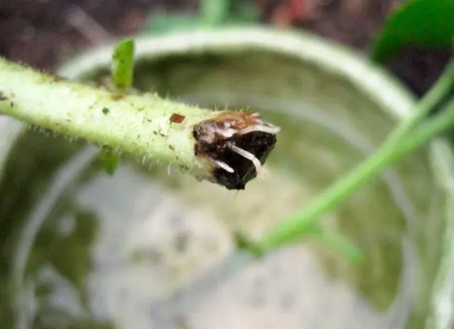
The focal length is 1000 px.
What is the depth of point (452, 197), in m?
0.176
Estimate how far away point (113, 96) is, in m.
0.132
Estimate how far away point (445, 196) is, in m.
0.178
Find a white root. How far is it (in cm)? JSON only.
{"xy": [247, 157], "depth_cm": 12.3}
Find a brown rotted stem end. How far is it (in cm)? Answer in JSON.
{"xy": [227, 147], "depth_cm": 12.2}
